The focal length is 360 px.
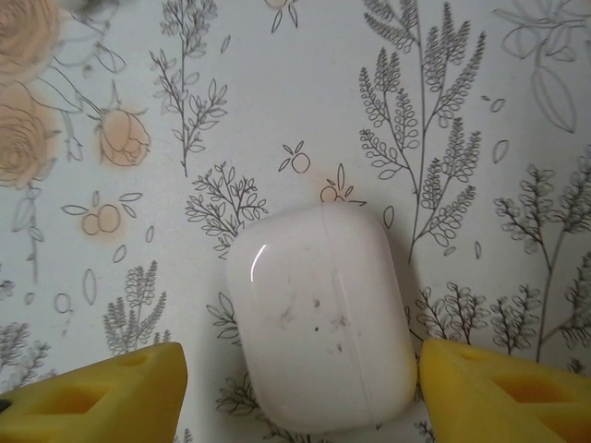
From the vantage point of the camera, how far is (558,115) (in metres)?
0.10

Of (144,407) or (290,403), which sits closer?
(144,407)

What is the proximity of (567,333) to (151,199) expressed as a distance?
0.426 ft

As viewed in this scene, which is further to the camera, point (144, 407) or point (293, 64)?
point (293, 64)

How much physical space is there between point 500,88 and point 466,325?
70mm

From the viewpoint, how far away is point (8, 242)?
0.388ft

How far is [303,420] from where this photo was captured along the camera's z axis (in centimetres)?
9.3

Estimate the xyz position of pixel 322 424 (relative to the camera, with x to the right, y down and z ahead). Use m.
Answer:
(0.006, 0.053, 0.093)

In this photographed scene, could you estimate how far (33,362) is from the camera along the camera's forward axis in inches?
4.64

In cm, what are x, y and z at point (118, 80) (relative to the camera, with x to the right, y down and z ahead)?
(-5.7, -4.5, 11.4)

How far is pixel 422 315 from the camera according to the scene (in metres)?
0.11

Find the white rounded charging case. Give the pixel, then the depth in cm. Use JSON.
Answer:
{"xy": [319, 314], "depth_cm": 9.1}

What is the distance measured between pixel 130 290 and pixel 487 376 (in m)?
0.10

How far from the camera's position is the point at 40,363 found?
0.386 ft

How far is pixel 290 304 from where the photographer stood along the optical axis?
3.59 inches

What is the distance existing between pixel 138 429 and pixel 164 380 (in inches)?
0.53

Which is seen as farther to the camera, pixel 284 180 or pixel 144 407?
pixel 284 180

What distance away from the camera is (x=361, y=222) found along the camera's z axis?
9.3 cm
